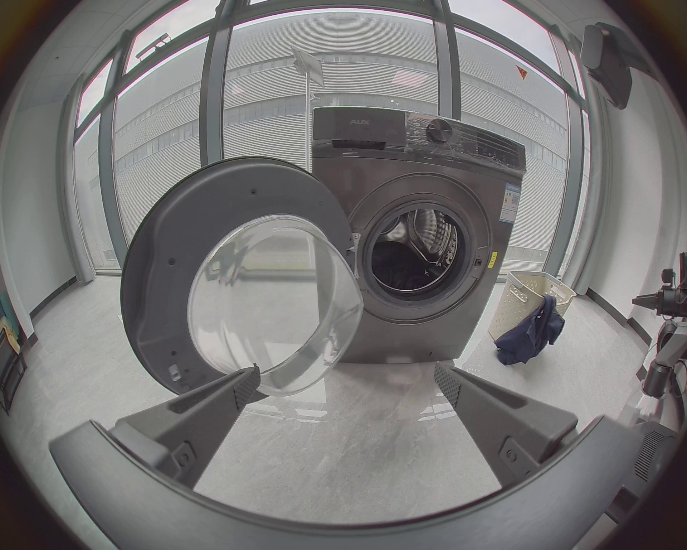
does the drum located at <416, 250> sit further than 570 millimetres away from the lens
Return a boolean.
True

depth of the open door located at <235, 279>
Don't use digits.
Two hundred twenty-four millimetres.

What's the depth of the spot at pixel <461, 142> in this frame? Don't use digits.
Three hundred thirty-six millimetres.

Could you tell me how far apart the drum located at <416, 250> and the open door located at <235, 279> really are? Don't use digits.
Six hundred eighty-four millimetres.

